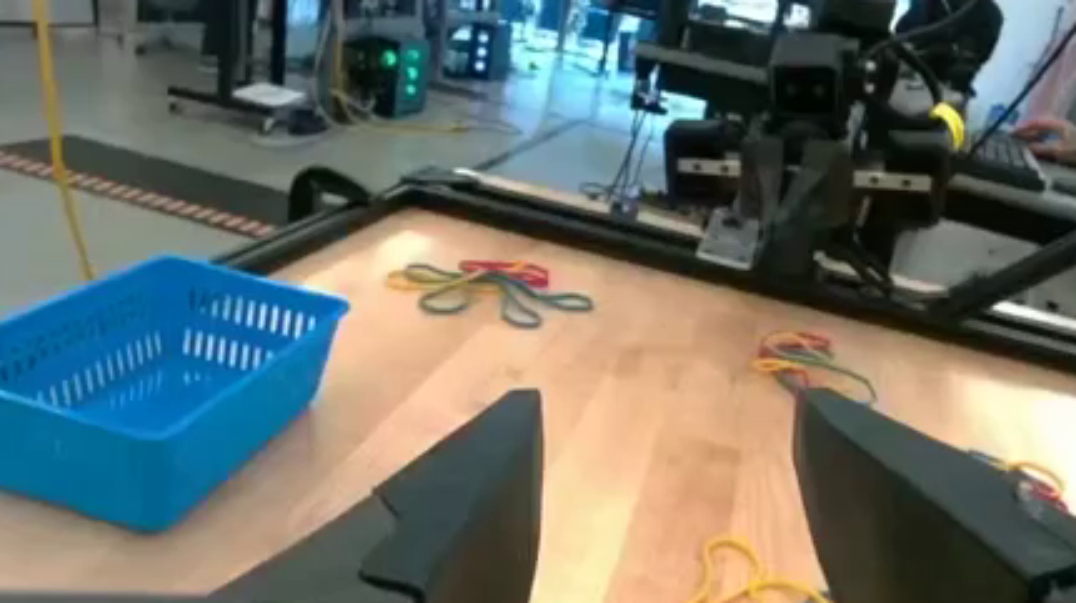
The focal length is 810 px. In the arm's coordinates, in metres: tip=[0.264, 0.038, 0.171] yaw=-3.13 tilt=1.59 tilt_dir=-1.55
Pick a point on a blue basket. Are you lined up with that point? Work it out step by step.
Blue basket: at (118, 394)
Where the gripper would land if it went straight down: below the picture
Gap right in the picture ≈ -0.222 m
Gap up in the picture ≈ 0.263 m
Picture right, in the arm's axes = (cos(yaw), sin(yaw)) = (cos(-3.13), sin(-3.13)) = (-1.000, -0.012)
Picture up, in the arm's axes = (-sin(yaw), cos(yaw)) = (0.012, -1.000)
Move = gap right × picture right + gap up × picture up = -0.222 × (-1.000, -0.012) + 0.263 × (0.012, -1.000) = (0.225, -0.260) m
Target = tip + move = (0.264, 0.038) + (0.225, -0.260) = (0.489, -0.222) m
Distance to move = √(0.225² + (-0.260)²) = 0.344 m
Lined up (within 0.02 m)? 0.344 ≥ 0.02, so no
